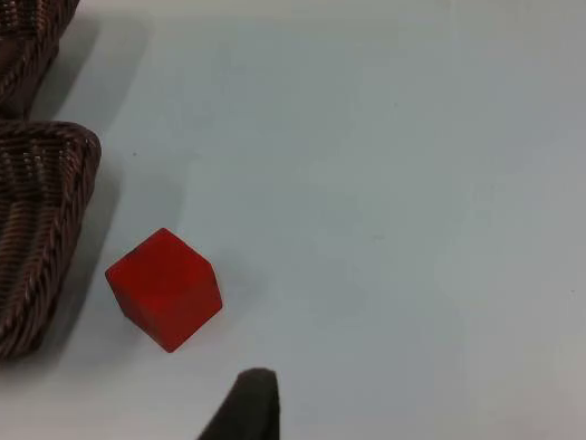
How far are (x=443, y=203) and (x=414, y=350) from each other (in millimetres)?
129

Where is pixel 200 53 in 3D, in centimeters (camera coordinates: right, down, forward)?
(-8.8, -15.8, 65.2)

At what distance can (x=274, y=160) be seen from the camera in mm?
550

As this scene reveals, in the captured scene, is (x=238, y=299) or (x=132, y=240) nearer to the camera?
(x=238, y=299)

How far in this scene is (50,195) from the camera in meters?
0.516

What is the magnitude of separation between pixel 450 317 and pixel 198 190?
0.217m

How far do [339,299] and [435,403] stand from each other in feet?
0.308

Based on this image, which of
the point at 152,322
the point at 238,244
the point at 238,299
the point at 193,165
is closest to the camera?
the point at 152,322

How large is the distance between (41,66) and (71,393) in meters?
0.280

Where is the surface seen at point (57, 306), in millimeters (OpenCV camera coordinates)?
(-160, 59, 468)

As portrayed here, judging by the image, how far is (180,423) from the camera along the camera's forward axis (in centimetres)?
40.8

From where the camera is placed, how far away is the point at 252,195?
526 mm

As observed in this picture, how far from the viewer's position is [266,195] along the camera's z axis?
52.5 centimetres

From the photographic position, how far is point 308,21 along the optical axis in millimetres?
674

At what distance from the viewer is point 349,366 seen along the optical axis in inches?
16.75

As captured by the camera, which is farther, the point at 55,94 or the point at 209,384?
the point at 55,94

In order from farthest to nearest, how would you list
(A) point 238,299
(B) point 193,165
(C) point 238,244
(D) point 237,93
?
1. (D) point 237,93
2. (B) point 193,165
3. (C) point 238,244
4. (A) point 238,299

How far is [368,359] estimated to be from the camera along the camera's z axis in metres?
0.428

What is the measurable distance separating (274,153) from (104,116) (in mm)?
158

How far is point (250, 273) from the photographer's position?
47.8 centimetres

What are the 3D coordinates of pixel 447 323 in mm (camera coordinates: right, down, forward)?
(100, 67, 441)

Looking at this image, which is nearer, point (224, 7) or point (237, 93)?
point (237, 93)

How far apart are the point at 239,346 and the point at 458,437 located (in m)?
0.145
